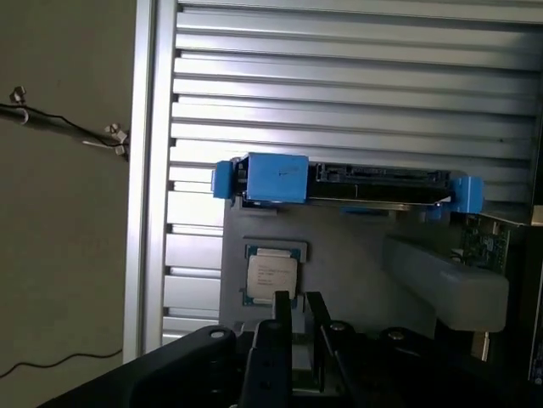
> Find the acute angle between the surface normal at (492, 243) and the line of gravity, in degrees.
90
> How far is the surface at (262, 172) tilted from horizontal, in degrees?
3
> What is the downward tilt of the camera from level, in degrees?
88
